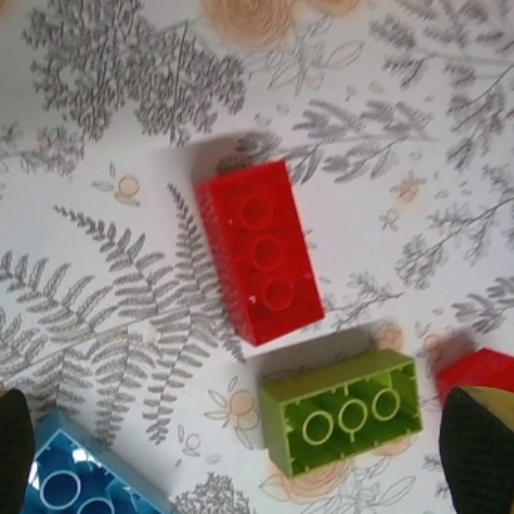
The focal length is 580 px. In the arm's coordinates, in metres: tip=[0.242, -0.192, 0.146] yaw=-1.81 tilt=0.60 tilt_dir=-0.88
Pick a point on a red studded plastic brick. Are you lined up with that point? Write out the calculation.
Red studded plastic brick: at (257, 250)
Spot straight below the gripper: (100, 304)
Error right in the image ~ 0.055 m
Error up in the image ~ 0.020 m
Image right, in the arm's axes = (cos(yaw), sin(yaw)) = (cos(-1.81), sin(-1.81)) = (-0.237, -0.972)
Image up, in the arm's axes = (-sin(yaw), cos(yaw)) = (0.972, -0.237)
Move = error right * image right + error up * image up = 0.055 * (-0.237, -0.972) + 0.020 * (0.972, -0.237) = (0.006, -0.058) m
Goal = tip + move = (0.242, -0.192) + (0.006, -0.058) = (0.248, -0.250) m
Length of the move = sqrt(0.006**2 + (-0.058)**2) = 0.058 m
Lined up (within 0.02 m)? 0.058 >= 0.02, so no
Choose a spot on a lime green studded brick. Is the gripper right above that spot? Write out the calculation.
Lime green studded brick: at (340, 407)
Spot straight below the gripper: (100, 304)
Error right in the image ~ 0.090 m
Error up in the image ~ -0.045 m
Image right, in the arm's axes = (cos(yaw), sin(yaw)) = (cos(-1.81), sin(-1.81)) = (-0.237, -0.972)
Image up, in the arm's axes = (-sin(yaw), cos(yaw)) = (0.972, -0.237)
Move = error right * image right + error up * image up = 0.090 * (-0.237, -0.972) + (-0.045) * (0.972, -0.237) = (-0.065, -0.077) m
Goal = tip + move = (0.242, -0.192) + (-0.065, -0.077) = (0.177, -0.269) m
Length of the move = sqrt((-0.065)**2 + (-0.077)**2) = 0.101 m
Lined up (within 0.02 m)? 0.101 >= 0.02, so no
